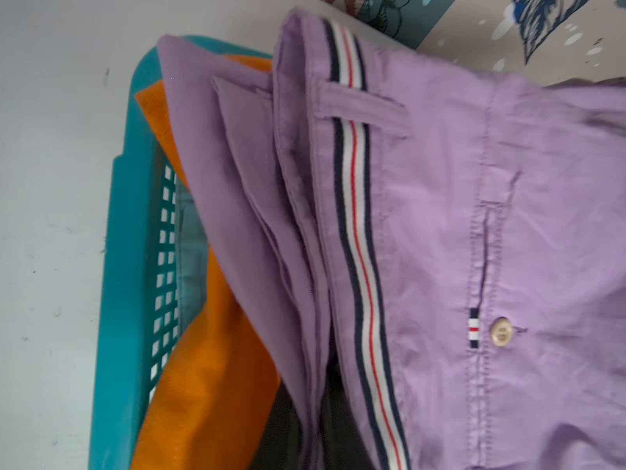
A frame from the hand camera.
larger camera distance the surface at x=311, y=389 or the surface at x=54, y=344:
The surface at x=54, y=344.
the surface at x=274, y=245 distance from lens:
86 mm.
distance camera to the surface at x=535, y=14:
283 mm.
